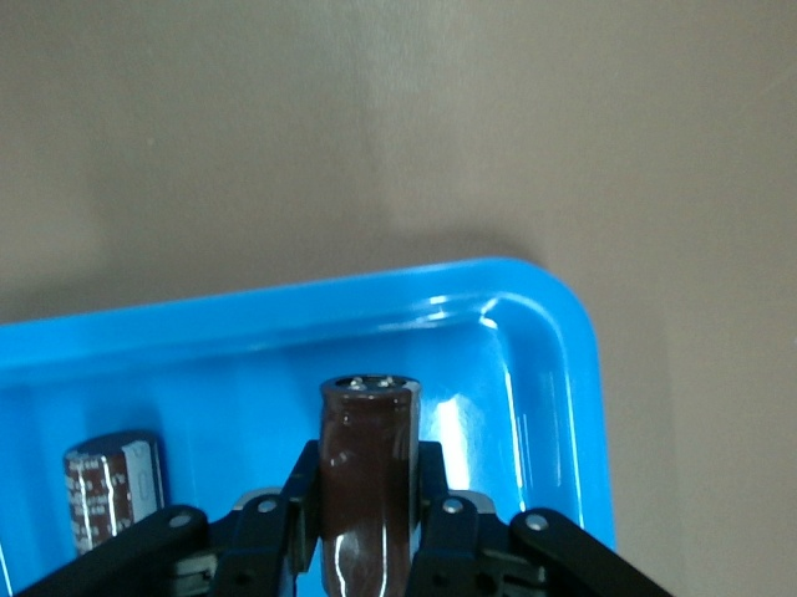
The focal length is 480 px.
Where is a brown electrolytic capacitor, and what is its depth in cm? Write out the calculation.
Position in the image: (369, 419)
Endpoints: (320, 485), (415, 487)
Span in the image = √((415 - 320)² + (487 - 485)²) = 95 px
True span ≈ 2.7 cm
Distance from the camera = focal length × true span / span in the image = 480 × 2.7 / 95 = 13.6 cm
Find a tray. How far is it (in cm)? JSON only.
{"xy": [219, 373], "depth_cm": 19.0}
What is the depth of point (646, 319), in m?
0.198
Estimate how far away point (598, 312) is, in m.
0.197
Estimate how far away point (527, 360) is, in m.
0.186
